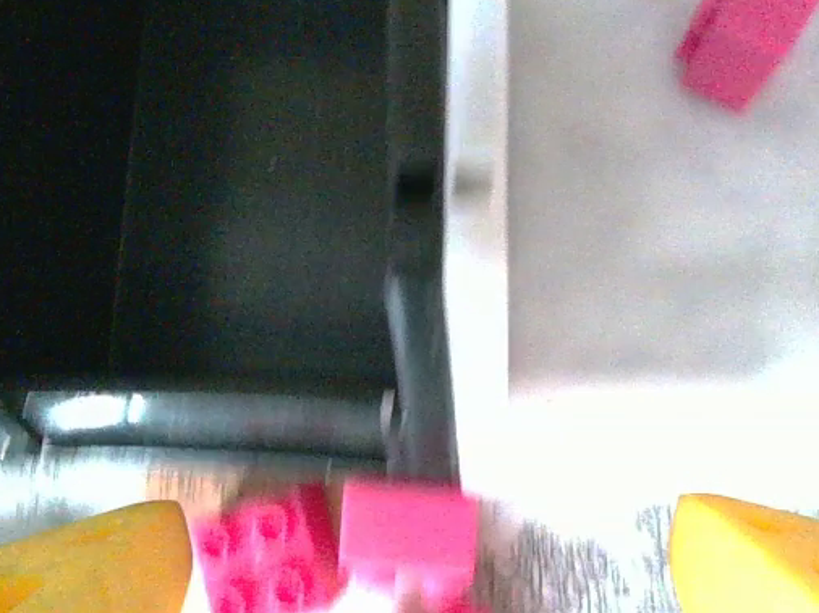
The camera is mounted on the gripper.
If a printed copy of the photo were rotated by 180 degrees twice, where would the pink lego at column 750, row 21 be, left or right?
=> right
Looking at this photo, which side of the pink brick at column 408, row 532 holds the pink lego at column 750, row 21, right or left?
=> right
